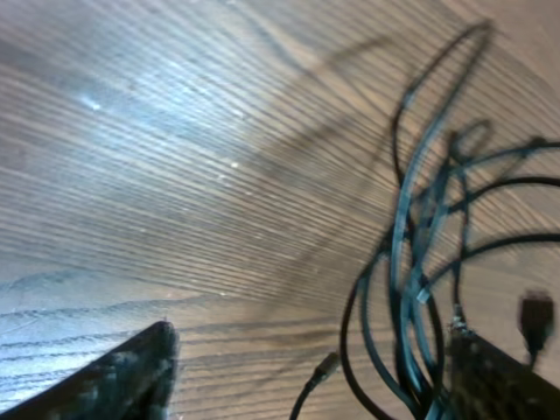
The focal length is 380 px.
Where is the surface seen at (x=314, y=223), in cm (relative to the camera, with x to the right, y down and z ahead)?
(2.4, 0.9, 26.2)

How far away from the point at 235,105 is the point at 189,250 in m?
0.087

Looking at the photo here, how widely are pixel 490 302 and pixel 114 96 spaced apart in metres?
0.406

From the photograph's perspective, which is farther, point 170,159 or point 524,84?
point 524,84

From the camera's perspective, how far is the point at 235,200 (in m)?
0.232

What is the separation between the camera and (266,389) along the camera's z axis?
272mm

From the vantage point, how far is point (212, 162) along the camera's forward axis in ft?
0.723

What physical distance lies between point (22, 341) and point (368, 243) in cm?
21.8

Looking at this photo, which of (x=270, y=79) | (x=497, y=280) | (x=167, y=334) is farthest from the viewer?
(x=497, y=280)

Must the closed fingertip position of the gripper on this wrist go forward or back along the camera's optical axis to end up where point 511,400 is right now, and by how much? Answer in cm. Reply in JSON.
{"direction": "back", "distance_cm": 3.1}

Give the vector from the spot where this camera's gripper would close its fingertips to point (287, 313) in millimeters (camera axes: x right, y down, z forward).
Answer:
(-3, 39, 173)

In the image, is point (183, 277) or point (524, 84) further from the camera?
point (524, 84)

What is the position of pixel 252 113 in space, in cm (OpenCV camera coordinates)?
(-1.6, -5.7, 22.6)

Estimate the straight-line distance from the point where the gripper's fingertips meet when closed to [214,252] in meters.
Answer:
0.145

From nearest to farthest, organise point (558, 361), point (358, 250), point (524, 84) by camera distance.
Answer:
1. point (358, 250)
2. point (524, 84)
3. point (558, 361)

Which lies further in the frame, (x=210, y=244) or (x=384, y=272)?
(x=384, y=272)

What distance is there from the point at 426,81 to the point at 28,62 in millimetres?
251

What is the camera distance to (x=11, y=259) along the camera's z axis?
0.186m

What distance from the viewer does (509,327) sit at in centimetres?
42.9

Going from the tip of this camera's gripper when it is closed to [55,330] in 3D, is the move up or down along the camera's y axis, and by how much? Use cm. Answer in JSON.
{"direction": "down", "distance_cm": 2.7}

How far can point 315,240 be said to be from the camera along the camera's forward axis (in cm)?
26.6

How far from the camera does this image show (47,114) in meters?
0.181

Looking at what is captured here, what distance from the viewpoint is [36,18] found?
17.2 centimetres

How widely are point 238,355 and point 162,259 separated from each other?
86 mm

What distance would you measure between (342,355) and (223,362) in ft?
0.336

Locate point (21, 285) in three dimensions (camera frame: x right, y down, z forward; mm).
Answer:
(-121, 36, 190)

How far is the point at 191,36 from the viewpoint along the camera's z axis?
0.661 ft
